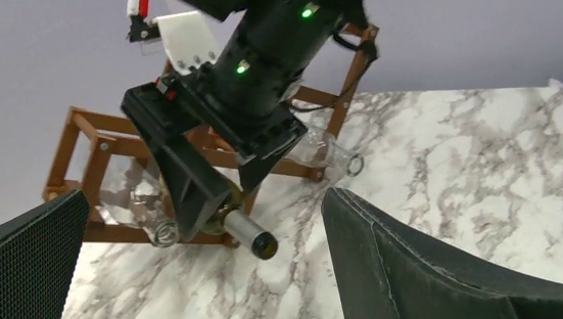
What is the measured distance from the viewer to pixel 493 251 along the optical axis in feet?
1.595

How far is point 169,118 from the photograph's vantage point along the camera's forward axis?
30.9cm

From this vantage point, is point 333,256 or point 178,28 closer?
point 333,256

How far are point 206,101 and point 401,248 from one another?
0.782 ft

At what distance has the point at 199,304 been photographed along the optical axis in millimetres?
531

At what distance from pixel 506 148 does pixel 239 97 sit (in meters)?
0.426

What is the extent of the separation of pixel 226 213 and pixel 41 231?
408 millimetres

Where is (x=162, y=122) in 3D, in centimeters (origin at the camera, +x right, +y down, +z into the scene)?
(-8.3, -2.6, 30.1)

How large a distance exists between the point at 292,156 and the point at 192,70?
293 millimetres

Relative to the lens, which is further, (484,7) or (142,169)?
(484,7)

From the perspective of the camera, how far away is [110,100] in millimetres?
798

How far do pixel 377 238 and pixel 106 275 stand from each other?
598 mm

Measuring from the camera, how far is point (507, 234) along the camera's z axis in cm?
49.7

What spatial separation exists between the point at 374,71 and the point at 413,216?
1.161 feet

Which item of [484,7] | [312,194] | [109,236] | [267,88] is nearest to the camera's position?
[267,88]

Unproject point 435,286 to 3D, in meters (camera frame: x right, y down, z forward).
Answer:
(0.026, 0.022, 0.079)

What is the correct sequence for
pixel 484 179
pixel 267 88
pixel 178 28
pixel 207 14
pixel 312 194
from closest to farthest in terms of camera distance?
pixel 207 14 → pixel 267 88 → pixel 178 28 → pixel 484 179 → pixel 312 194

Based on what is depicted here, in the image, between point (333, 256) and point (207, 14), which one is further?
point (207, 14)

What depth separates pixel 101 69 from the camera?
0.774 m

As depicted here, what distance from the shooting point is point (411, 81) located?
80.4cm

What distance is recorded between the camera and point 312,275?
20.54 inches

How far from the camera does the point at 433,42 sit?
2.437ft

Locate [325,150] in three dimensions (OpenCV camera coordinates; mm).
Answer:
(57, -12, 610)
